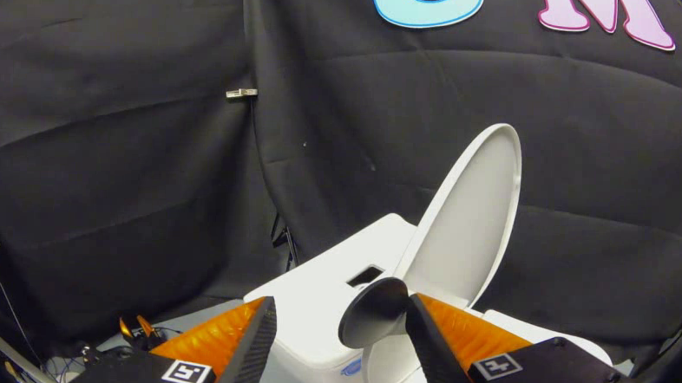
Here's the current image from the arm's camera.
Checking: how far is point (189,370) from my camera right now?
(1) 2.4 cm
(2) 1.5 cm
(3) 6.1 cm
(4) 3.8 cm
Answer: 3
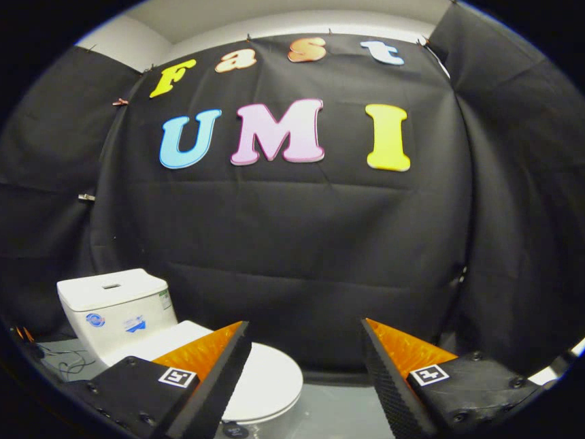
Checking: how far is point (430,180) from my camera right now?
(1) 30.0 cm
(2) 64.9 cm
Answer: 2
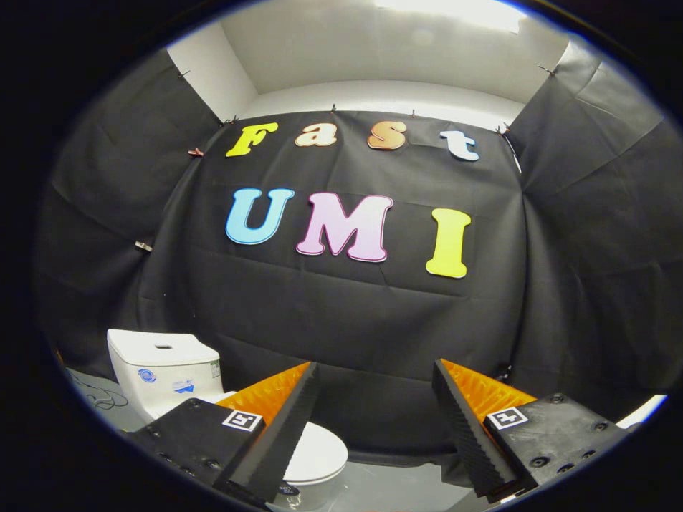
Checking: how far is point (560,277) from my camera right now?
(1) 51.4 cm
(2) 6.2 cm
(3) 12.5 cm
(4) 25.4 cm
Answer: 1
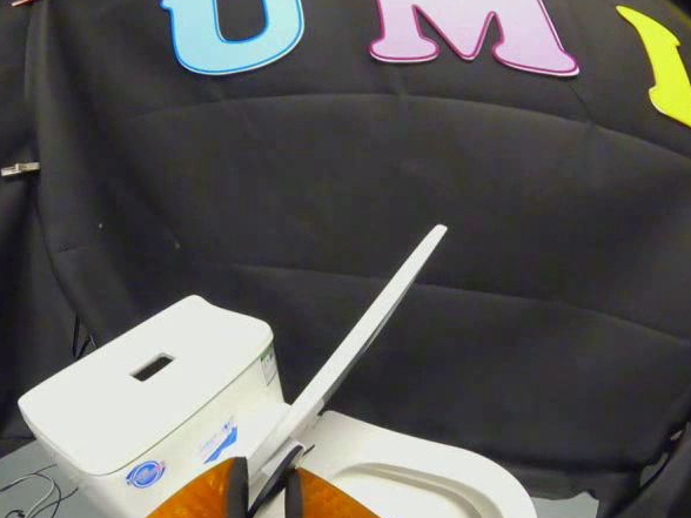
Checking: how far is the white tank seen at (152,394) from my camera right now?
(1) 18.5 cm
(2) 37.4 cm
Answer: 2
